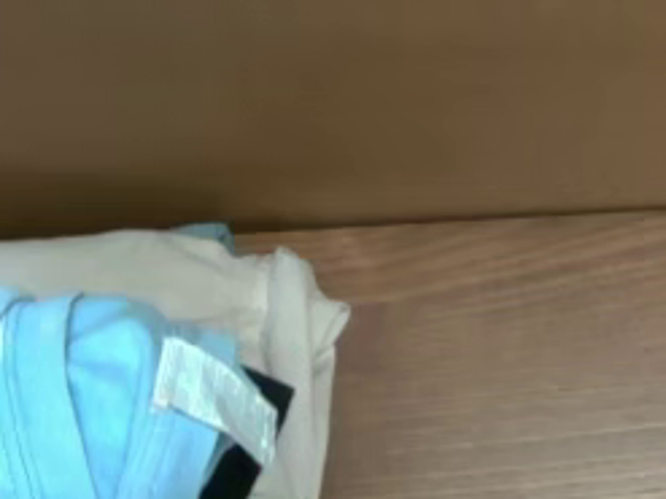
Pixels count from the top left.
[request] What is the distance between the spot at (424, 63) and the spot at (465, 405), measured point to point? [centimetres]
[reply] 17.7
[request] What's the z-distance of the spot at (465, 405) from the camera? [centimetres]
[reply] 43.2
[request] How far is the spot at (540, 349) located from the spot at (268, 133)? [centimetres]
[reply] 17.4
